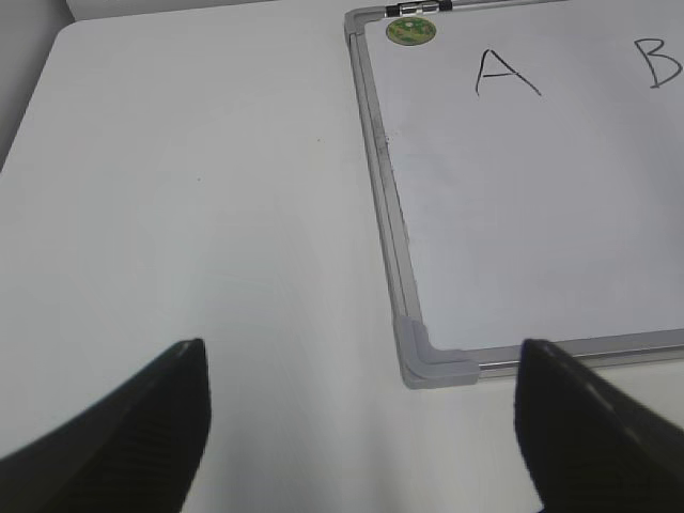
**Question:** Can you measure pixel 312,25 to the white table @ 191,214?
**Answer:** Roughly 11.6 in

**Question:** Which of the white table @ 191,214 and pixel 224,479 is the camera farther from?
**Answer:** The white table @ 191,214

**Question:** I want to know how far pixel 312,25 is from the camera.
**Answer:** Roughly 24.0 in

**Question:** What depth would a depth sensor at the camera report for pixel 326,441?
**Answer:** Roughly 12.7 in

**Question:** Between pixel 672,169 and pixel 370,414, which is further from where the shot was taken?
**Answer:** Pixel 672,169

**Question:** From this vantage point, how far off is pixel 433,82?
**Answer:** Roughly 20.6 in

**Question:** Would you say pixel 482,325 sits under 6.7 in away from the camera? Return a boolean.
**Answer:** False

